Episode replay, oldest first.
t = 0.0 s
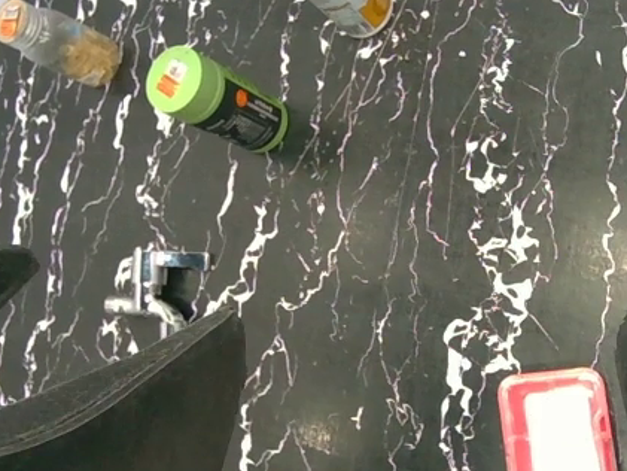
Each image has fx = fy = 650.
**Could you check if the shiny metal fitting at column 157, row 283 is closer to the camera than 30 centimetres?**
Nope.

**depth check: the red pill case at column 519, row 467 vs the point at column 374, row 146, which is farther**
It would be the point at column 374, row 146.

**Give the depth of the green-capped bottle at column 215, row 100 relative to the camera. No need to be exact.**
It's 48 centimetres away.

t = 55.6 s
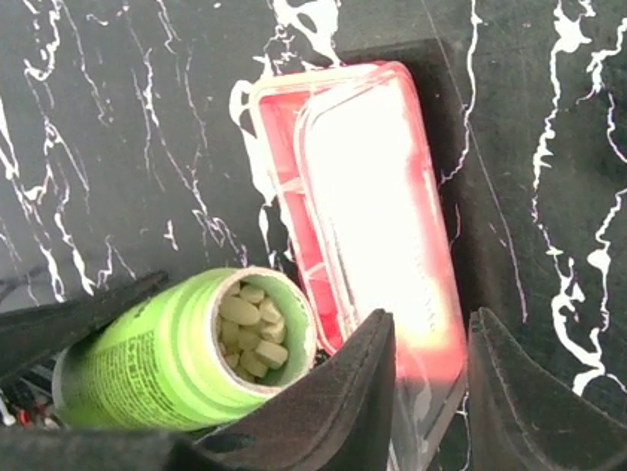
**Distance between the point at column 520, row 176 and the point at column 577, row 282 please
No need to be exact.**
Looks like 4 centimetres.

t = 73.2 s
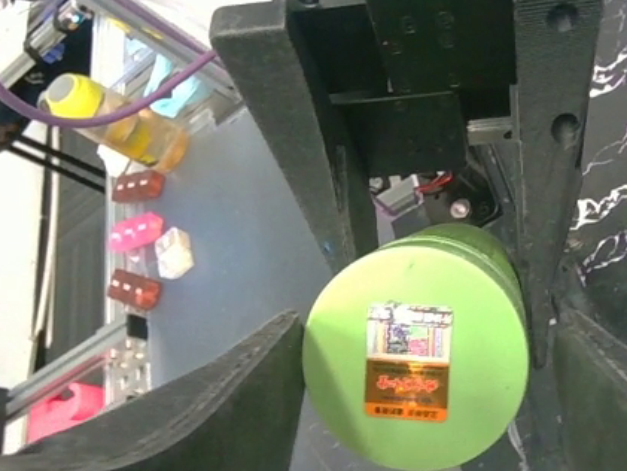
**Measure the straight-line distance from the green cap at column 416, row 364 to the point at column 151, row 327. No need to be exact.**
Approximately 78 centimetres.

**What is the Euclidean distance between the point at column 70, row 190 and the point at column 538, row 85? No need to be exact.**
Straight line: 298 centimetres.

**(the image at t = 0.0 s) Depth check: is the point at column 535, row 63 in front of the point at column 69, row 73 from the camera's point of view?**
Yep.

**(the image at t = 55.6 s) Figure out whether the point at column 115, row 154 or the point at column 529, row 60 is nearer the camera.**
Pretty sure it's the point at column 529, row 60.

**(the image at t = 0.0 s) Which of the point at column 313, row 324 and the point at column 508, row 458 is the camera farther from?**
The farther one is the point at column 313, row 324.

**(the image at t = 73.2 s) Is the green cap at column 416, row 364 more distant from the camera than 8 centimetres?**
Yep.

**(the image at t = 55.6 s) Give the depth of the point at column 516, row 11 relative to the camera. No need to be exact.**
It's roughly 18 centimetres from the lens.

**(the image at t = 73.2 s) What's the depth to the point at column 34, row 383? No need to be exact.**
About 99 centimetres.

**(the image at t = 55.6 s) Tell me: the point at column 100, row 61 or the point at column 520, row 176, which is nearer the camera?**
The point at column 520, row 176 is in front.

